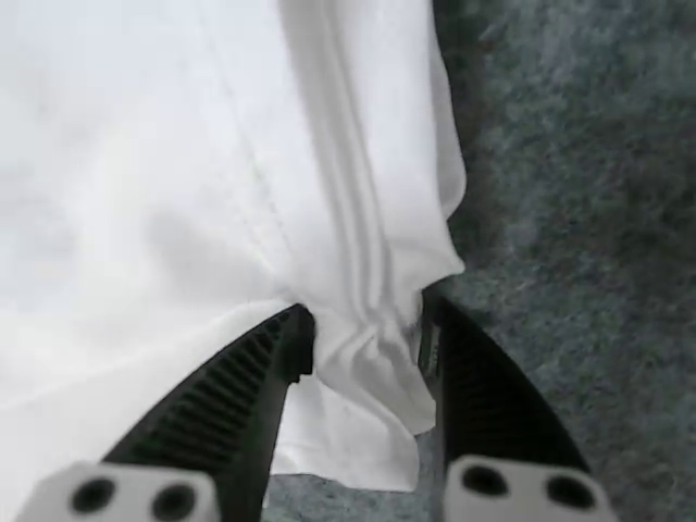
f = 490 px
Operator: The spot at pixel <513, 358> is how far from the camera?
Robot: Around 12.8 cm
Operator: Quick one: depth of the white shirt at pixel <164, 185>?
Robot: Around 10.9 cm
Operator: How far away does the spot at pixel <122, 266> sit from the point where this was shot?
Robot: Around 12.0 cm
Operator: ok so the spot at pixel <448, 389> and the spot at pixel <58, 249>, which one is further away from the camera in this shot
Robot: The spot at pixel <58, 249>
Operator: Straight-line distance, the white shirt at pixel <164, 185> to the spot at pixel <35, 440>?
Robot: Around 10.2 cm
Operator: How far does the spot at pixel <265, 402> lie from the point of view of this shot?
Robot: Around 9.9 cm
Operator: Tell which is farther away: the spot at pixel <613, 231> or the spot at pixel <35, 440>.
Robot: The spot at pixel <35, 440>
